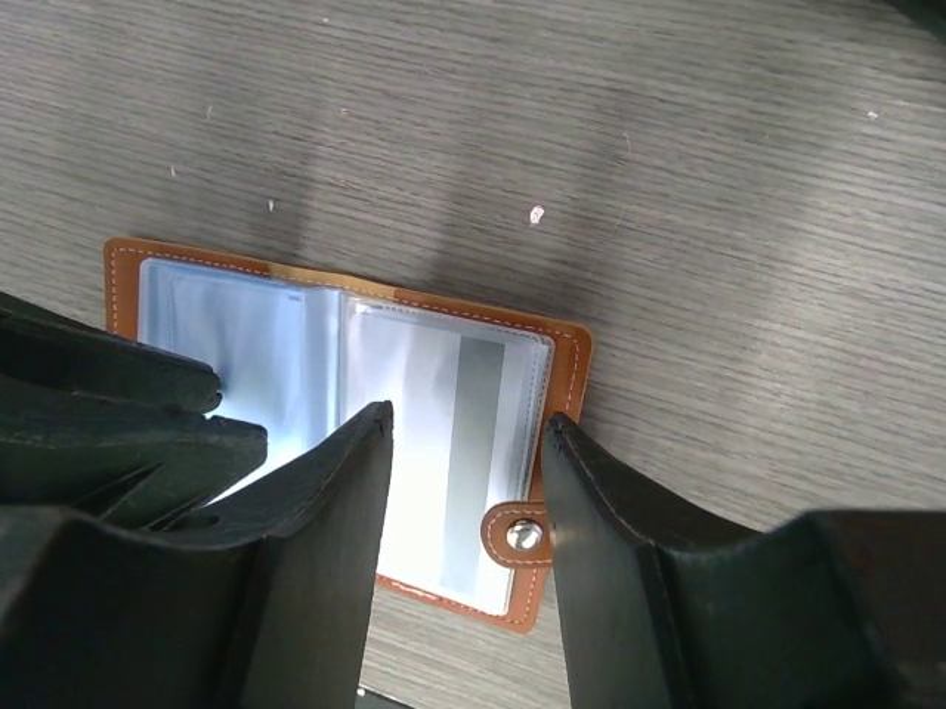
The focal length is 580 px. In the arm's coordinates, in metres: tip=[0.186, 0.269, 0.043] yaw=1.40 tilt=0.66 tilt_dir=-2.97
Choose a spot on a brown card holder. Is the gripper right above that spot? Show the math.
Brown card holder: at (566, 375)
Going straight down, the gripper lands at: (483, 398)
Gap right in the picture ≈ 0.023 m
Gap up in the picture ≈ 0.007 m
Picture right, in the arm's axes = (cos(yaw), sin(yaw)) = (cos(1.40), sin(1.40)) = (0.170, 0.985)
Picture up, in the arm's axes = (-sin(yaw), cos(yaw)) = (-0.985, 0.170)
Move = gap right × picture right + gap up × picture up = 0.023 × (0.170, 0.985) + 0.007 × (-0.985, 0.170) = (-0.003, 0.024) m
Target = tip + move = (0.186, 0.269) + (-0.003, 0.024) = (0.183, 0.293) m
Length of the move = √((-0.003)² + 0.024²) = 0.024 m
Lined up (within 0.02 m)? 0.024 ≥ 0.02, so no
